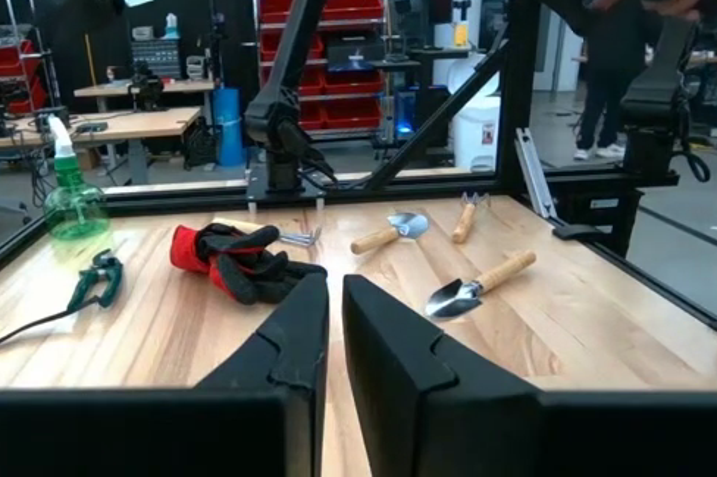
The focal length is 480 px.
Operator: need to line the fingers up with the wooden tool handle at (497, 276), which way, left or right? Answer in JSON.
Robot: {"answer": "right"}
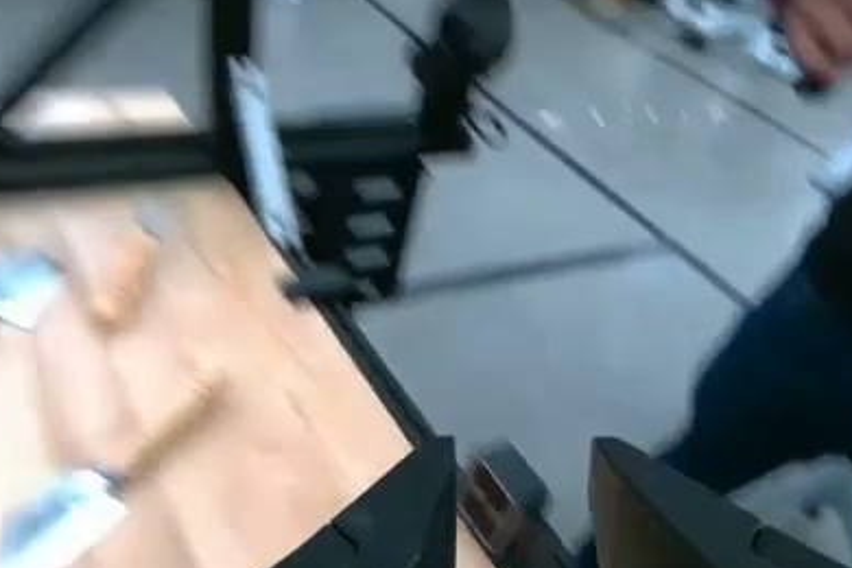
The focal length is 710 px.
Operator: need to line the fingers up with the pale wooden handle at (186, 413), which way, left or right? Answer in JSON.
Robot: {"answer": "left"}
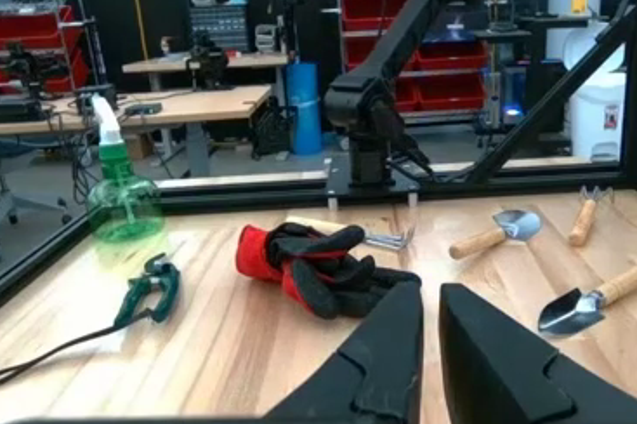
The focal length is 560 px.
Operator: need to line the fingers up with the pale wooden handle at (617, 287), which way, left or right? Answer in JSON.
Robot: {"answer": "right"}
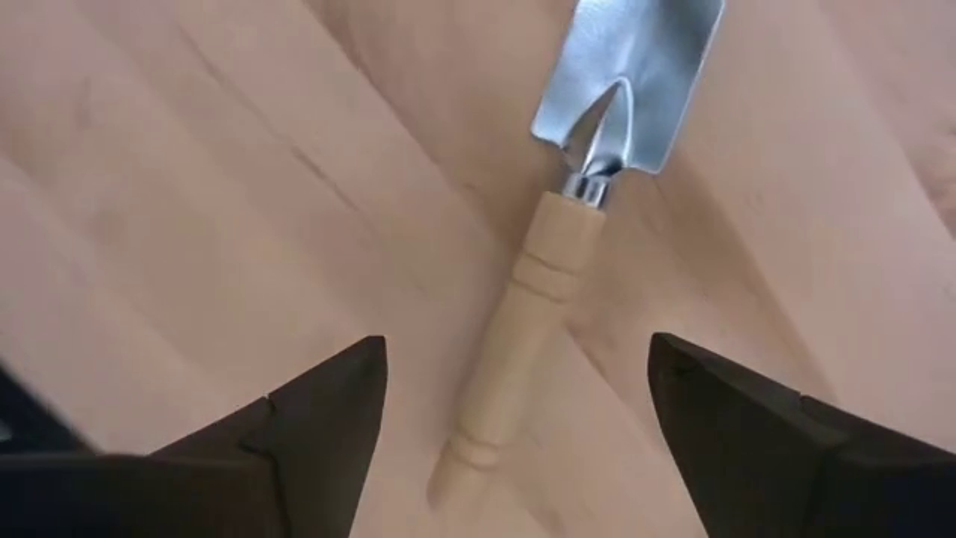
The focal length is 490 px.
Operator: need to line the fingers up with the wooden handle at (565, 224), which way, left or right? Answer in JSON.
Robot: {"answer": "right"}
